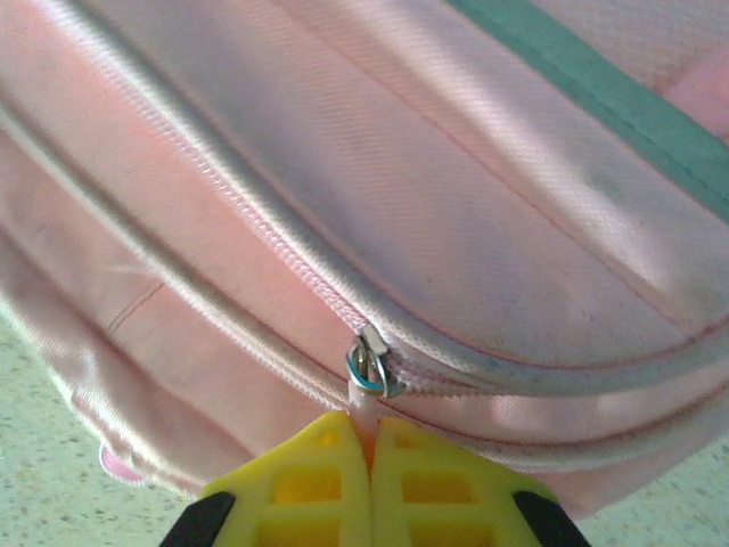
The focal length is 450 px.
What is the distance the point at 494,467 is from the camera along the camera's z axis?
0.069m

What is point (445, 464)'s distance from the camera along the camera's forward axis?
71 millimetres

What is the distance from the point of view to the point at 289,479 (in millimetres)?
70

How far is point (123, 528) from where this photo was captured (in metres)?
0.216

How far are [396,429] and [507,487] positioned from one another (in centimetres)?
2.5

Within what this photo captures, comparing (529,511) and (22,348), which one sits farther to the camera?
(22,348)

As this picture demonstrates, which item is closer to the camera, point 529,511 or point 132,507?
point 529,511

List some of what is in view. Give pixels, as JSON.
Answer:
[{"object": "metal zipper slider", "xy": [371, 370]}, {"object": "grey-green trim band", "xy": [604, 86]}]

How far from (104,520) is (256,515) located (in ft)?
0.704

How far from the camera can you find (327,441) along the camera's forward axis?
7.9 centimetres

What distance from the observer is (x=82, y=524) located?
217 millimetres

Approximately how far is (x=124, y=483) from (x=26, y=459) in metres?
0.052

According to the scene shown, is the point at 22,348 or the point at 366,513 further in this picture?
the point at 22,348

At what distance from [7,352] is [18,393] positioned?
0.021 meters

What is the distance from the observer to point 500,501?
0.060 metres

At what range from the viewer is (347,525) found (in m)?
0.056

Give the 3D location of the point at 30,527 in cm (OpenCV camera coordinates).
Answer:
(-16.6, 12.3, 21.9)

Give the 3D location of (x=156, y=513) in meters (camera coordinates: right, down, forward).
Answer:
(-0.102, 0.115, 0.215)
